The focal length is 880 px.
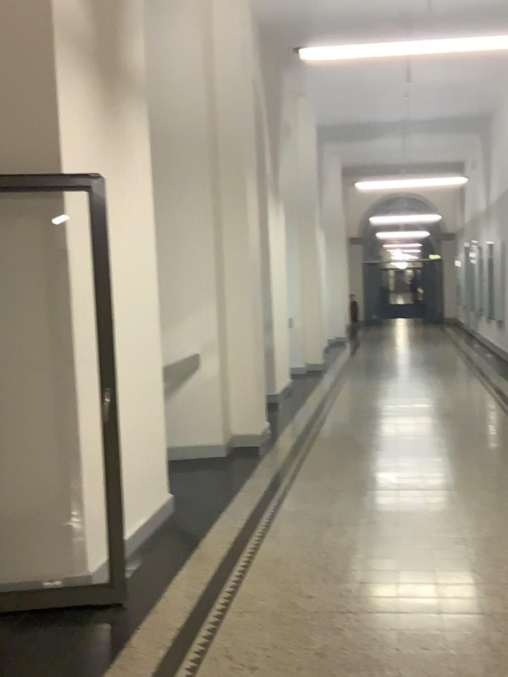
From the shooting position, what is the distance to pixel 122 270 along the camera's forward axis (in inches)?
199

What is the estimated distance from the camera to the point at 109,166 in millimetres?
4942

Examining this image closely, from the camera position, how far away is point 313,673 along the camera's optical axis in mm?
3472

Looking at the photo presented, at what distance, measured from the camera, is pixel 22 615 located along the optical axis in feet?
13.8

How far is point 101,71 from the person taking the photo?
4832mm

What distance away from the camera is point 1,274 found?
4426 millimetres

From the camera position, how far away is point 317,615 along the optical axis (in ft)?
13.3

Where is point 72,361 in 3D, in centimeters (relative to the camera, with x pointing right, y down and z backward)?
(-90, 12, -444)

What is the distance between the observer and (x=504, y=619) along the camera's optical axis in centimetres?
388

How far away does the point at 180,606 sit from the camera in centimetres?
417
